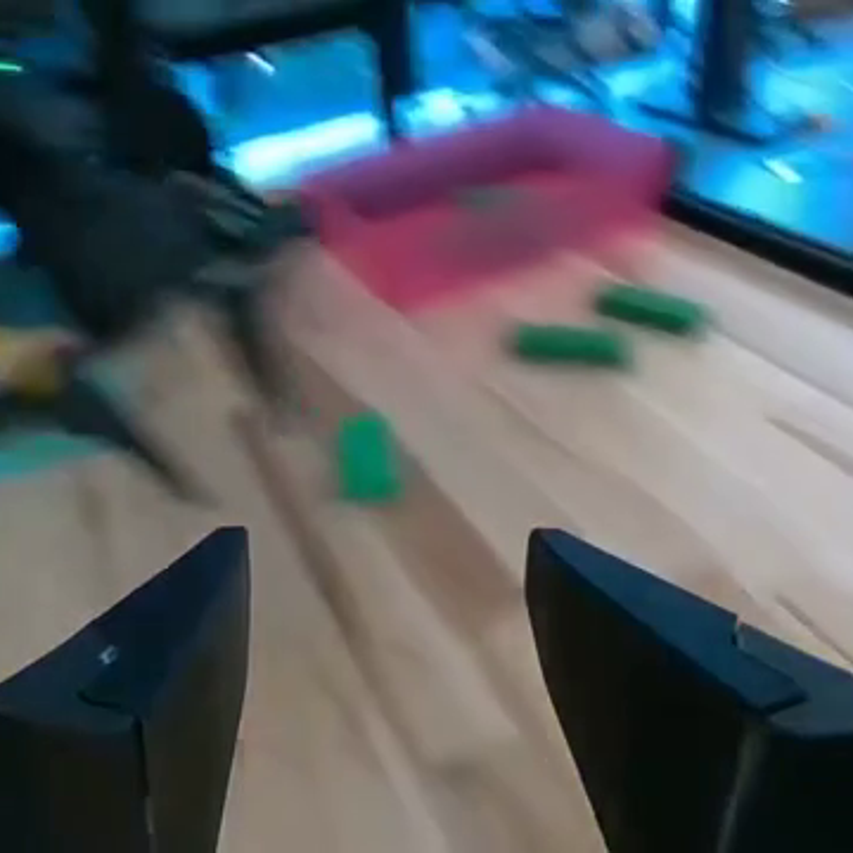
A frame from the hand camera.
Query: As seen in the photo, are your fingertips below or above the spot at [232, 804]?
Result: above
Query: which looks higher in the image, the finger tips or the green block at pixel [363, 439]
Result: the green block at pixel [363, 439]
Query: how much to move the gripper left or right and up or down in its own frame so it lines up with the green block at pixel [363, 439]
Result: right by 0.4 cm, down by 10.5 cm
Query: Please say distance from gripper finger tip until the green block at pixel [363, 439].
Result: approximately 33.1 cm
